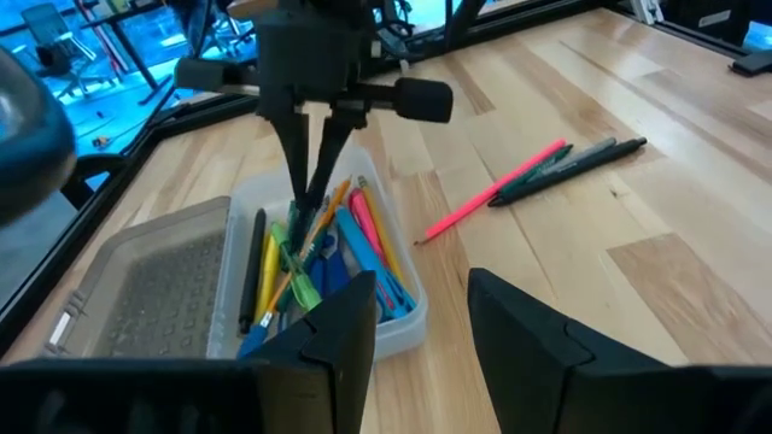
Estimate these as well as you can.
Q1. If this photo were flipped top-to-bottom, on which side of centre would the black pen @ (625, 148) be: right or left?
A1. Right

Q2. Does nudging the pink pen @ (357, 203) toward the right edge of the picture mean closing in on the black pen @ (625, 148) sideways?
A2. Yes

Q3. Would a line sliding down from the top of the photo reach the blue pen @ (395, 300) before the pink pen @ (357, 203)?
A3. No

